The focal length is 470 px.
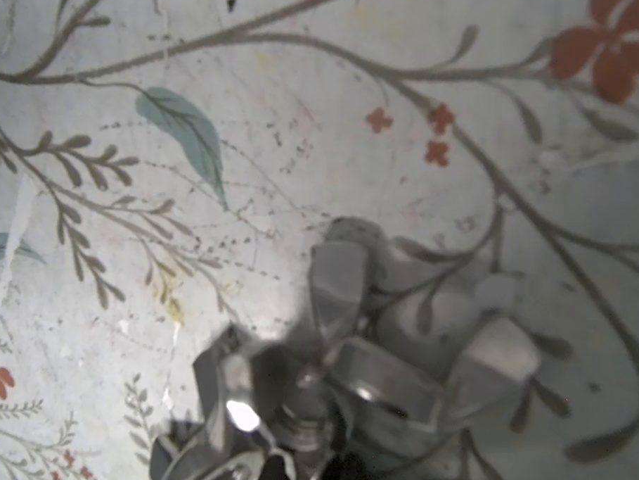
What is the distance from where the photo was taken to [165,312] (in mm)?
106

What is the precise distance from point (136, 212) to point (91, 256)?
18 mm

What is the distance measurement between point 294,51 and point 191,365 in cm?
6.7

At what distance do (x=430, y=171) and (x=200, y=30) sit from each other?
1.91 inches

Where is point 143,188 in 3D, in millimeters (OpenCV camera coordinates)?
(-37, -10, 99)

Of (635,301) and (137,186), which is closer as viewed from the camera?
(635,301)

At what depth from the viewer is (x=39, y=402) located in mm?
131

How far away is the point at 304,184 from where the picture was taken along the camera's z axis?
0.281 ft

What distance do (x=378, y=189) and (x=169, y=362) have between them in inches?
2.46

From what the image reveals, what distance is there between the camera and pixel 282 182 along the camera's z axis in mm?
87

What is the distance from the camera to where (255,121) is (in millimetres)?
86

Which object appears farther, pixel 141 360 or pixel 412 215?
pixel 141 360

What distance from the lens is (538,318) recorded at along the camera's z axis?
0.076 meters

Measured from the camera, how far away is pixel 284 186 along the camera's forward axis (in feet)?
0.286

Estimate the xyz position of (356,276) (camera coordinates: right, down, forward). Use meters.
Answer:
(0.006, 0.006, 0.082)

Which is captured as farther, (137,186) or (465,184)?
(137,186)

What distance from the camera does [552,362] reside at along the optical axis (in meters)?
0.077

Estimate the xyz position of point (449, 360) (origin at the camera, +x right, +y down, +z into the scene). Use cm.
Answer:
(2.2, 1.9, 8.3)

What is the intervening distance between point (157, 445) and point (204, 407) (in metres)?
0.023

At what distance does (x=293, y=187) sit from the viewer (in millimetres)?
87

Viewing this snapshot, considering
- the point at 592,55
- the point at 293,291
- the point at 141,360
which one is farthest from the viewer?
the point at 141,360

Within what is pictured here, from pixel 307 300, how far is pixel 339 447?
2.7 cm

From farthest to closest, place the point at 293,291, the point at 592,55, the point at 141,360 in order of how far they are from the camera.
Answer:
the point at 141,360 > the point at 293,291 > the point at 592,55
